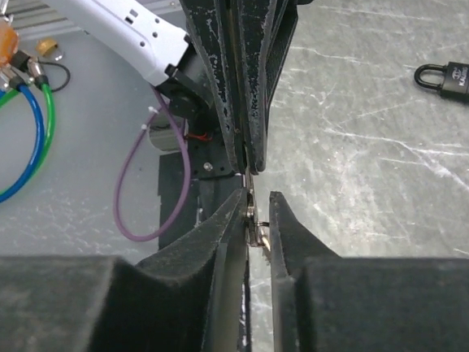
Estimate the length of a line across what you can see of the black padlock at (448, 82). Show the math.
True size ≈ 5.1 cm
Opposite edges: (446, 97), (451, 62)
Size in the image = √((451 − 446)² + (97 − 62)²) = 35 px
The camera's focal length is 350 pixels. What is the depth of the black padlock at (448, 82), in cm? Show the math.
Distance from the camera = focal length × true size / size in the image = 350 × 5.1 / 35 = 51.0 cm
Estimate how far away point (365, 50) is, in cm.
56.1
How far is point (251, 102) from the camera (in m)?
0.12
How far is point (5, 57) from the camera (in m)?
0.67
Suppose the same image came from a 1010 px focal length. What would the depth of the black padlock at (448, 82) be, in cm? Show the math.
Distance from the camera = focal length × true size / size in the image = 1010 × 5.1 / 35 = 147.2 cm
